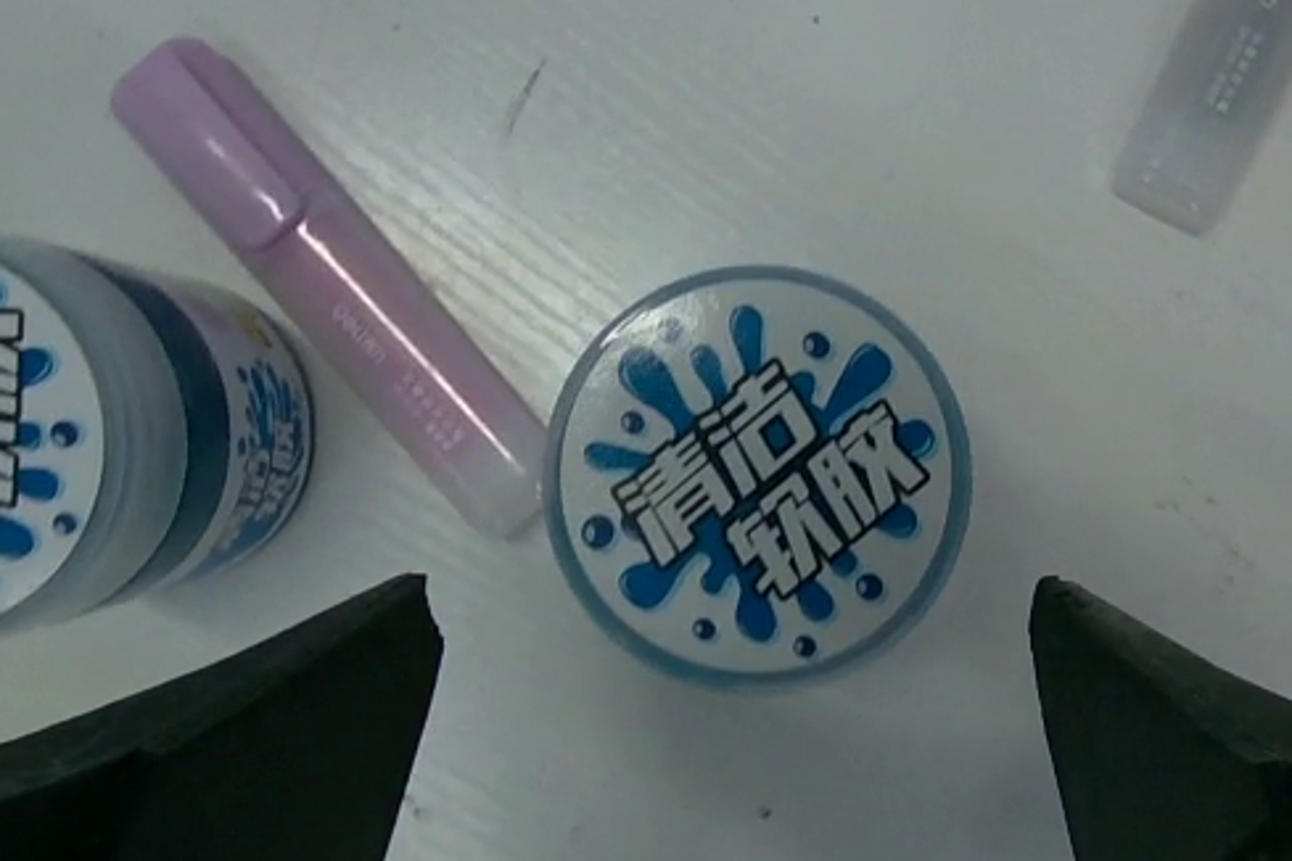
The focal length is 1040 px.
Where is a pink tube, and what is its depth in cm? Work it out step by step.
Pixel: (339, 320)
Edge pixels: (297, 325), (389, 246)
Apparent size = sqrt((389 - 297)^2 + (325 - 246)^2) = 121 px
Real size ≈ 2.4 cm
Depth = focal length * real size / apparent size = 1040 * 2.4 / 121 = 20.6 cm
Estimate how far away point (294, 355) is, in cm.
21.7
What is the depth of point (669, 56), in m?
0.216
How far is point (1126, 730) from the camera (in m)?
0.110
